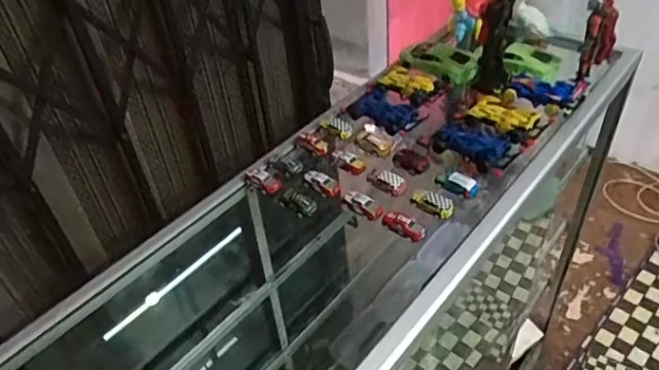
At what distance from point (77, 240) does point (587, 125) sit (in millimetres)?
1000

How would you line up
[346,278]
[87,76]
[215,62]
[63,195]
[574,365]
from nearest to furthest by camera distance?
[87,76], [63,195], [215,62], [346,278], [574,365]

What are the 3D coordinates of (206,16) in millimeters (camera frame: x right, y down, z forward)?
(-236, -323, 1030)

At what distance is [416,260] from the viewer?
5.223 feet

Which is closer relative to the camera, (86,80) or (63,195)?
(86,80)

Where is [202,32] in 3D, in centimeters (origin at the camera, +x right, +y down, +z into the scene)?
(-24.9, -30.0, 105.7)

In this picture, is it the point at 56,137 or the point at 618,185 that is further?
the point at 618,185

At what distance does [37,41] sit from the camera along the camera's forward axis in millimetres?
800

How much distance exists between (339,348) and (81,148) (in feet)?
2.616

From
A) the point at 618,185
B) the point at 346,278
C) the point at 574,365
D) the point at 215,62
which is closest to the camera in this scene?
the point at 215,62

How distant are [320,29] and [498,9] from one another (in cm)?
40.4

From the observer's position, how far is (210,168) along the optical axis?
1.120 meters

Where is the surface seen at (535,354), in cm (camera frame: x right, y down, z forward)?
(64.9, 53.5, 169.6)

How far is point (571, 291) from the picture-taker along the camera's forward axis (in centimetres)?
196.0

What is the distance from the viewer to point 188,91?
3.328ft

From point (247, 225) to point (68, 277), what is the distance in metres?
0.330

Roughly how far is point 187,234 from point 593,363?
4.948ft

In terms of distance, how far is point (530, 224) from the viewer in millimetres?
2247

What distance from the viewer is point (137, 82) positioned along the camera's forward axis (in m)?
0.984

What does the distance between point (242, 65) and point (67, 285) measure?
1.765 feet

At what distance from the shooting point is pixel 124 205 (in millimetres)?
1020

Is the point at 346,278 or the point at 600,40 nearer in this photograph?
the point at 600,40

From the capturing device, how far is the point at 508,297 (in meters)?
2.007
